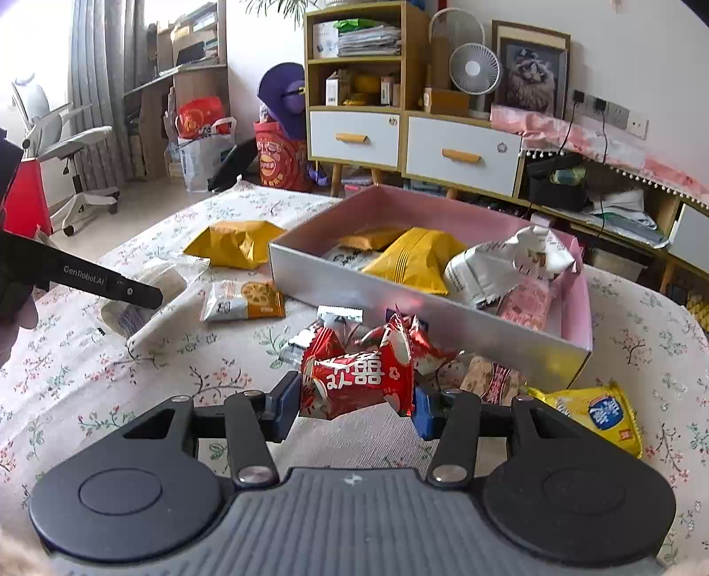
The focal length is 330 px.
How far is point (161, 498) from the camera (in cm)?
4.3
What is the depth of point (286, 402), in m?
0.105
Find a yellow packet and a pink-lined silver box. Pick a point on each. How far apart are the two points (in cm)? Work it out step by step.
Yellow packet: at (235, 244), depth ≈ 31.1 cm
Pink-lined silver box: at (550, 356), depth ≈ 17.9 cm
Difference across the image ≈ 25.7 cm
Depth difference = 31.1 − 17.9 = 13.2 cm
Distance = √(difference across the image² + depth difference²) = √(25.7² + 13.2²) = 28.9 cm
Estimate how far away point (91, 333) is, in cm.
24.4
